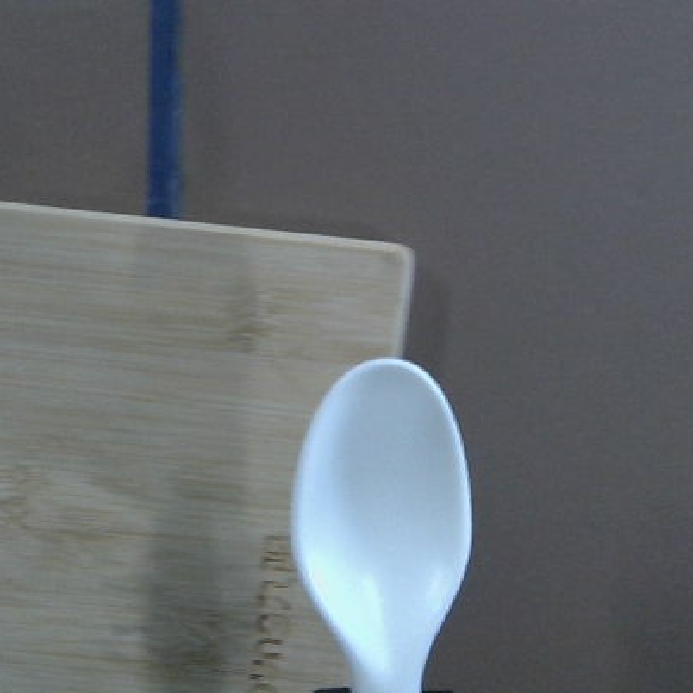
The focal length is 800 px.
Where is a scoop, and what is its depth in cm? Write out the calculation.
Location: (381, 504)
Edges: (292, 538), (469, 538)
Size in the image = 469 - 292 = 177 px
True size ~ 3.5 cm
Distance = focal length * true size / size in the image = 800 * 3.5 / 177 = 15.8 cm
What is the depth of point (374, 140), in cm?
26.2
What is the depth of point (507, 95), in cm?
26.2
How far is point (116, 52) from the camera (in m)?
0.265
